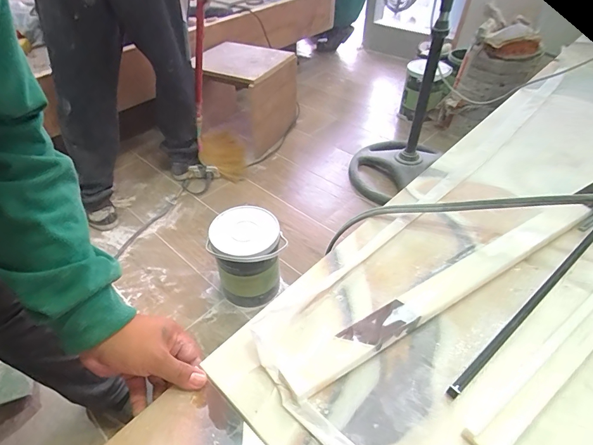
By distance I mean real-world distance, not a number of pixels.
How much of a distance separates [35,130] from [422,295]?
44.9 centimetres

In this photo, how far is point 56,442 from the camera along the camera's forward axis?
0.72 meters

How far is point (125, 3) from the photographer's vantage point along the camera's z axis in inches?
35.06

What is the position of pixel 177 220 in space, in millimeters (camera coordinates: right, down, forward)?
(-416, -5, 1255)

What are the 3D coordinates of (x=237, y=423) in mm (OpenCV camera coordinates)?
(-59, 201, 364)

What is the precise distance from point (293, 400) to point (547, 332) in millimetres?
302

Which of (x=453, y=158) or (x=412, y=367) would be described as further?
(x=453, y=158)

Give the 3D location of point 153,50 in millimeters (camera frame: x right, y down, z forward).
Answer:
(-412, -495, 1030)

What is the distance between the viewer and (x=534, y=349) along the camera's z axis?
42.3 centimetres

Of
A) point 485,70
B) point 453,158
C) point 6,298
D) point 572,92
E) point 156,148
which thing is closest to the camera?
point 6,298

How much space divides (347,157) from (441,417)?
1.24 meters

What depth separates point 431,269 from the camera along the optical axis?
50.7cm

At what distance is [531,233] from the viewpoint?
1.778ft

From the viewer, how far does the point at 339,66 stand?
2.32 metres

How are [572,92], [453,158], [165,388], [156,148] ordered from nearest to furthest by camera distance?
[165,388]
[453,158]
[572,92]
[156,148]

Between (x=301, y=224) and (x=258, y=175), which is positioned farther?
(x=258, y=175)

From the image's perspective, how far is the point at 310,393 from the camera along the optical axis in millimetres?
374

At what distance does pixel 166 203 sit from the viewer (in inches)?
50.52

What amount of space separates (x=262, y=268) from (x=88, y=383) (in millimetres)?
418

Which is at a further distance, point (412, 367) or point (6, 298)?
point (6, 298)

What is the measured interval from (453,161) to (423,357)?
1.317ft

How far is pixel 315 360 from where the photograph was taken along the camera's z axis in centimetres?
39.4

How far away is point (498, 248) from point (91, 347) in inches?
20.06
